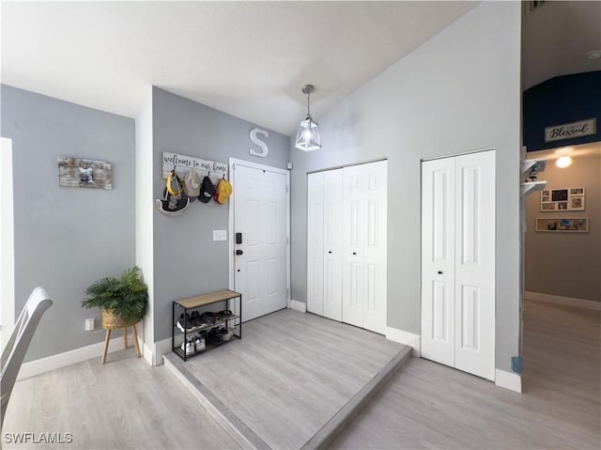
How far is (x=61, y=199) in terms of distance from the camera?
2.53 meters

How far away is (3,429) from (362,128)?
4151 millimetres

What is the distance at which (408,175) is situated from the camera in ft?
9.09

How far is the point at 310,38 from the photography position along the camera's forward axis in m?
2.28

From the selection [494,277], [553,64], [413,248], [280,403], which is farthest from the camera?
[553,64]

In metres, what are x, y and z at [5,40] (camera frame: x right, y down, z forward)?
(-2.16, -1.35, 1.84)

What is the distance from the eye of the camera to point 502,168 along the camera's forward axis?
2.22 meters

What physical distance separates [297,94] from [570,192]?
5.04 metres

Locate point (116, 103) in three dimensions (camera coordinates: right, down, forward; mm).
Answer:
(-1975, -1303, 2709)

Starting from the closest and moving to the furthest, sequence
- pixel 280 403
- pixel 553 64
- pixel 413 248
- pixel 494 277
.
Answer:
pixel 280 403 → pixel 494 277 → pixel 413 248 → pixel 553 64

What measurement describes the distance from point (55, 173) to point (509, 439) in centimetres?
435

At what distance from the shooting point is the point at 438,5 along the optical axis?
2.23 m

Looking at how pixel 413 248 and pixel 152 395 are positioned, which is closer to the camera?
pixel 152 395

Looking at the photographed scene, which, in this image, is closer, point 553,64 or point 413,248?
point 413,248

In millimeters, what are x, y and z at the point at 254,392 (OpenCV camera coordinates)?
(-379, 1361, 2051)

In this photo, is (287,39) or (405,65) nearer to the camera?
(287,39)

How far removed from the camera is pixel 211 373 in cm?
229

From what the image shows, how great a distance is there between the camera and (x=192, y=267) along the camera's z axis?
2844mm

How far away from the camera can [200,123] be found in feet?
9.61

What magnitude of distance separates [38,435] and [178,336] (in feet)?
3.72

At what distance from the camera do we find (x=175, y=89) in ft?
8.61

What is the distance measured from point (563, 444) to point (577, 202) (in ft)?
14.6

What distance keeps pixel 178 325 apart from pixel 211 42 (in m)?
2.69
